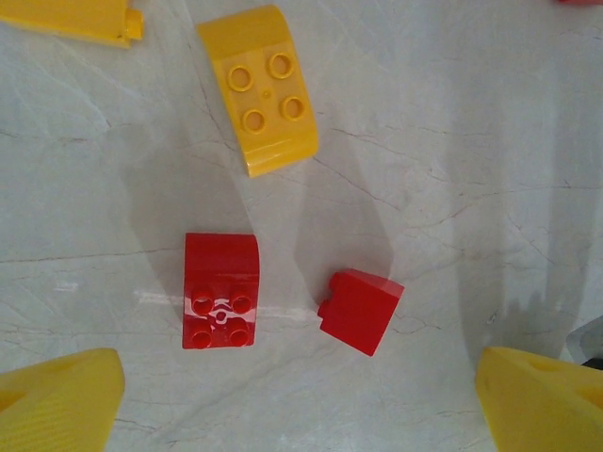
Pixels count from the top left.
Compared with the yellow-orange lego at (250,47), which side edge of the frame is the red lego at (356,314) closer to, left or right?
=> right
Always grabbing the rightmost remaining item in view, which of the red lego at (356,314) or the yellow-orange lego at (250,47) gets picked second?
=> the yellow-orange lego
